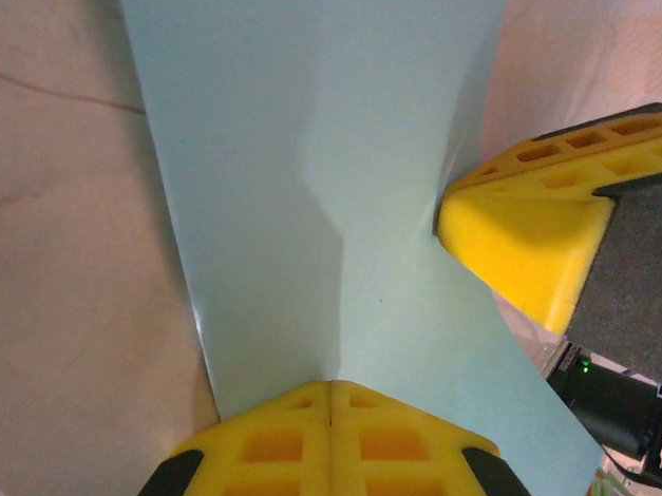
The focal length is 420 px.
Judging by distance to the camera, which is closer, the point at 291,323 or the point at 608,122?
the point at 291,323

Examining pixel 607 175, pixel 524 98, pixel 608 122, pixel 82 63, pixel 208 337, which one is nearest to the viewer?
pixel 82 63

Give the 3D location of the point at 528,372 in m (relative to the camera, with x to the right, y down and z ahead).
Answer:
(0.116, 0.073, 0.243)

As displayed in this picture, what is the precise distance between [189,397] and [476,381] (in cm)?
14.1

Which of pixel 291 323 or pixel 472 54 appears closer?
pixel 291 323

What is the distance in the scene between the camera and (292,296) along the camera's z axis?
78 mm

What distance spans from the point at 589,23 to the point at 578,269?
144 mm

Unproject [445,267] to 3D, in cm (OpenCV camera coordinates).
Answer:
(3.4, 0.6, 12.3)

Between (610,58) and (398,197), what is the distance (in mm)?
200

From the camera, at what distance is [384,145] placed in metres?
0.087

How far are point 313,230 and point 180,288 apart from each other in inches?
1.06

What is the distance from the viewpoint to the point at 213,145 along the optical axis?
0.057m

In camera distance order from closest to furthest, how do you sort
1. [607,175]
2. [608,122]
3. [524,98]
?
[607,175]
[608,122]
[524,98]

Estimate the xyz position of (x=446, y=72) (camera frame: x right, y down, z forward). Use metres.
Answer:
(0.027, -0.042, 0.098)

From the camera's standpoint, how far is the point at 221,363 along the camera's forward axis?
0.069m

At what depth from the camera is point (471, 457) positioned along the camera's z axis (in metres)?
0.061

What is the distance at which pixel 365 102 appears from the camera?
79 mm

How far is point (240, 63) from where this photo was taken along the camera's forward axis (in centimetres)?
5.7

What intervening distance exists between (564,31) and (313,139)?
5.38 inches

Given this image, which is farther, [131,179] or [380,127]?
[380,127]

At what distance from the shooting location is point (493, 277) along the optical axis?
10.4 cm

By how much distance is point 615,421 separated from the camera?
327mm
